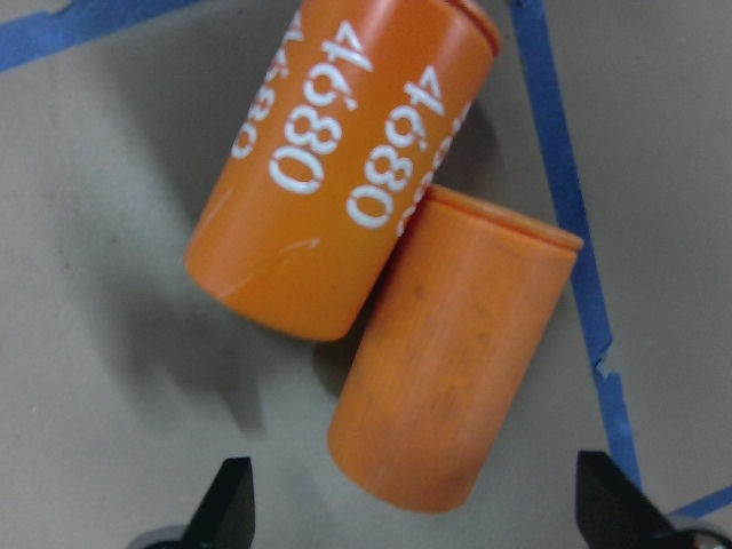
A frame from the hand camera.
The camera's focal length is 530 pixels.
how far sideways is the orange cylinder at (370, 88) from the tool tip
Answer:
It's 0.012 m to the left.
